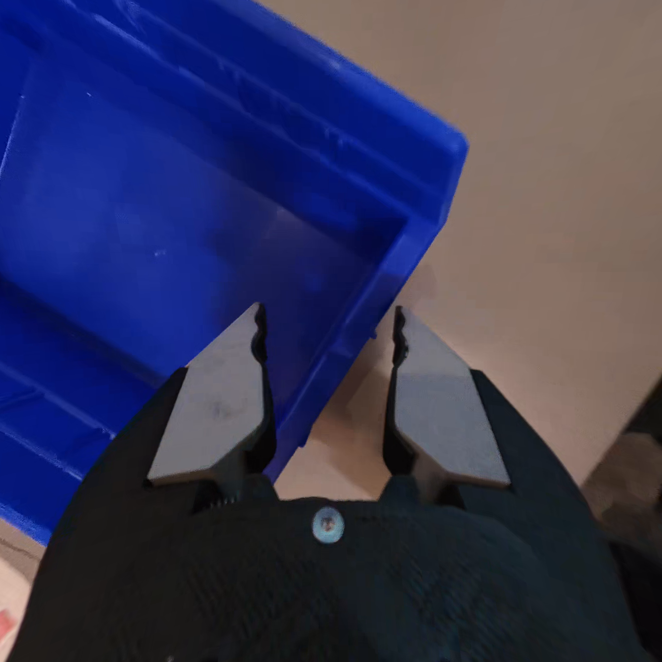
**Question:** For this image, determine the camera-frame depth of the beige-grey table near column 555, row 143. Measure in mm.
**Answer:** 163 millimeters

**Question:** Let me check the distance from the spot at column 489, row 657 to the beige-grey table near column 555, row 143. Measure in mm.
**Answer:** 228 millimeters

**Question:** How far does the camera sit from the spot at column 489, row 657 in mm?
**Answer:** 37 millimeters

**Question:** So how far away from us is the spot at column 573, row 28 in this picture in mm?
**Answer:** 154 millimeters

